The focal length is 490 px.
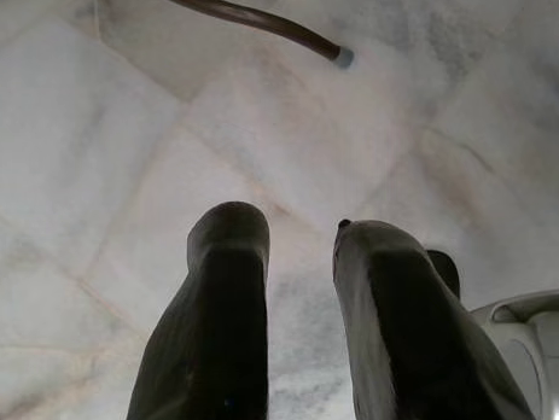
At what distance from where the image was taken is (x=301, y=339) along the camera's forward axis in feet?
2.119

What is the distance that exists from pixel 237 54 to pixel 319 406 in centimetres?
47.8

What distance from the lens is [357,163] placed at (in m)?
0.653

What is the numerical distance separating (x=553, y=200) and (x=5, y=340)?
2.477 feet

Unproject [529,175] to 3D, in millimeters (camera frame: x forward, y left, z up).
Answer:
(638, -319, 45)

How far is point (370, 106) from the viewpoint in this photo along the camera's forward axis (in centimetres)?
65.6

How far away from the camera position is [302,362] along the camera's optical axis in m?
0.644

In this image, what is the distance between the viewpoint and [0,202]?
68.5cm

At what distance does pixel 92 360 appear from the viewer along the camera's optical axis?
669mm

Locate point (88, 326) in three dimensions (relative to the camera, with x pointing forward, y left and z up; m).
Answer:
(0.671, 0.261, -0.159)

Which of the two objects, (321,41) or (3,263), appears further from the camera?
(3,263)

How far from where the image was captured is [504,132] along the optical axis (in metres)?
0.643

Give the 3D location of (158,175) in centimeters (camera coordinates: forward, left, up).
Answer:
(67.4, 16.7, 4.8)

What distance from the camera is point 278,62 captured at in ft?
2.192

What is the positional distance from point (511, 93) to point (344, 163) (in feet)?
0.770

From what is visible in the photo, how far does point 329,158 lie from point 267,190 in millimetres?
92

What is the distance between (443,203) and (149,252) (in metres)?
0.396

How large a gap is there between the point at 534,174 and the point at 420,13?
0.847ft

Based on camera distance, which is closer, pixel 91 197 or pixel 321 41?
pixel 321 41

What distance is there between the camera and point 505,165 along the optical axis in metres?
0.641
